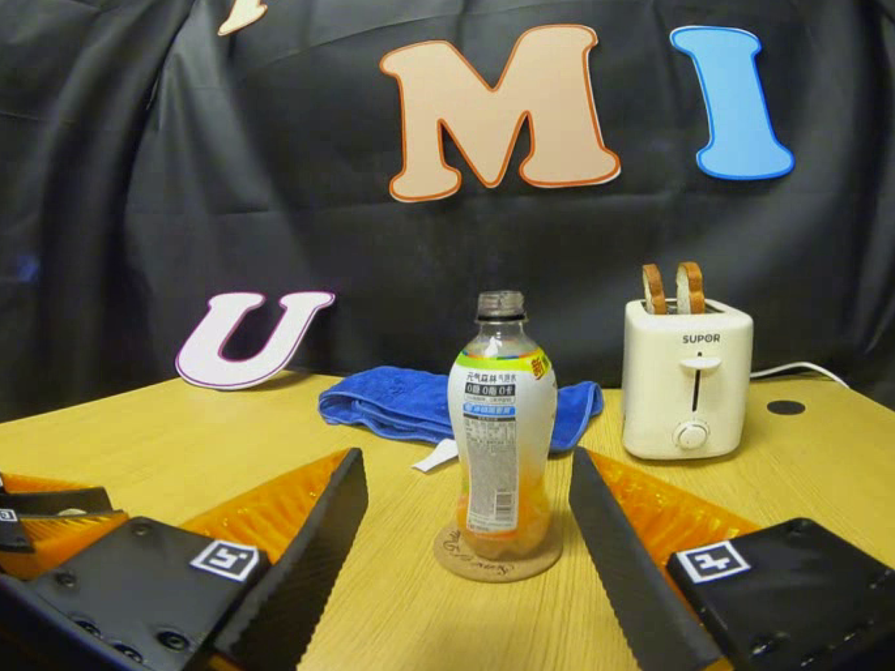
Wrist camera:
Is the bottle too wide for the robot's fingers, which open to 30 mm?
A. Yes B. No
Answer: A. Yes
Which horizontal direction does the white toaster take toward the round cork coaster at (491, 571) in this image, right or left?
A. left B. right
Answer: A. left
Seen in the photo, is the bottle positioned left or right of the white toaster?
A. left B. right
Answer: A. left
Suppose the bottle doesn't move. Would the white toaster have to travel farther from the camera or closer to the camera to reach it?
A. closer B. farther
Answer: A. closer
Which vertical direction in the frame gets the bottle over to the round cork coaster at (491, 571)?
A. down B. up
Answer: A. down
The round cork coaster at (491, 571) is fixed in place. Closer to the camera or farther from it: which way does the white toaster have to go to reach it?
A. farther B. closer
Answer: B. closer
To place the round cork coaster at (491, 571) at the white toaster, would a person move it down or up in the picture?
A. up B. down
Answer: A. up
